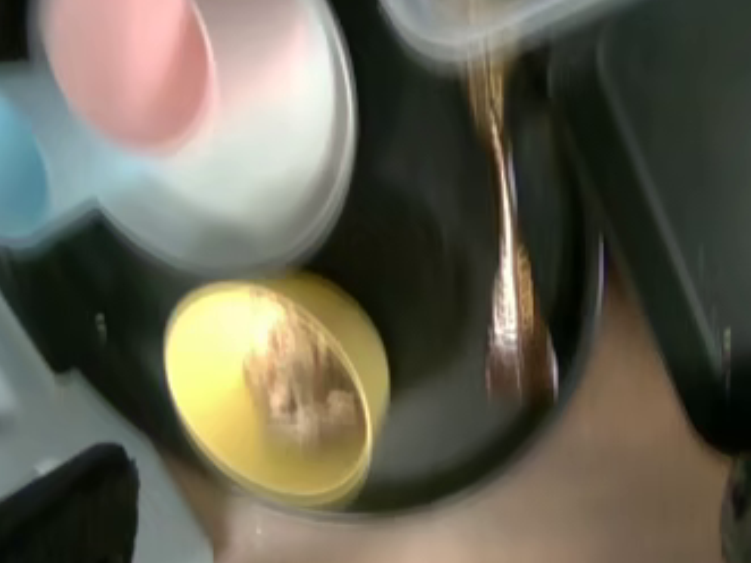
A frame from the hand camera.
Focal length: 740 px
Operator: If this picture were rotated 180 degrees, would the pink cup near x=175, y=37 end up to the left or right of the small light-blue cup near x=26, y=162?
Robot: left
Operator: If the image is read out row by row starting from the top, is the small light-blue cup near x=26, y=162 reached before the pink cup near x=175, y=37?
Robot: no
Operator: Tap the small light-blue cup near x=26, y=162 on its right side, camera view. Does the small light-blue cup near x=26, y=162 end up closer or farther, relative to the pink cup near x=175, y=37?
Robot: farther
